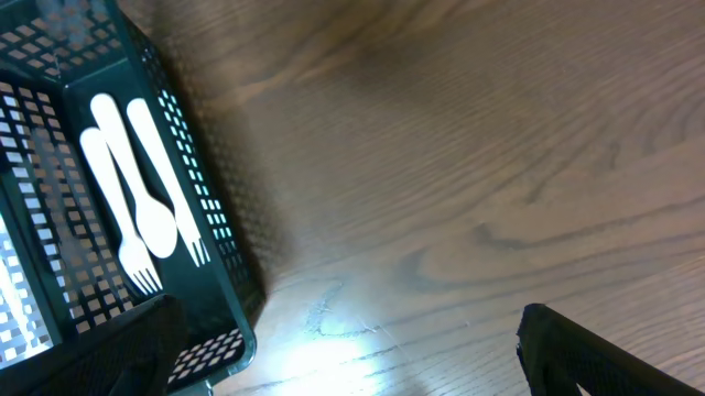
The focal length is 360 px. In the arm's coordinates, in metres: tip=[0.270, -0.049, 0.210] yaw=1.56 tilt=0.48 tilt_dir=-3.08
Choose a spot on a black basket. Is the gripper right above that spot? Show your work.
Black basket: pixel (77, 53)
Spot straight below the gripper: (359, 247)
Offset right in the image ≈ -0.238 m
Offset up in the image ≈ 0.164 m
Image right, in the arm's axes = (cos(yaw), sin(yaw)) = (cos(1.56), sin(1.56)) = (0.011, 1.000)
Image up, in the arm's axes = (-sin(yaw), cos(yaw)) = (-1.000, 0.011)
Move = offset right × image right + offset up × image up = -0.238 × (0.011, 1.000) + 0.164 × (-1.000, 0.011) = (-0.167, -0.236) m
Target = tip + move = (0.270, -0.049) + (-0.167, -0.236) = (0.103, -0.285) m
Distance to move = √((-0.167)² + (-0.236)²) = 0.289 m
Lined up (within 0.02 m)? 0.289 ≥ 0.02, so no
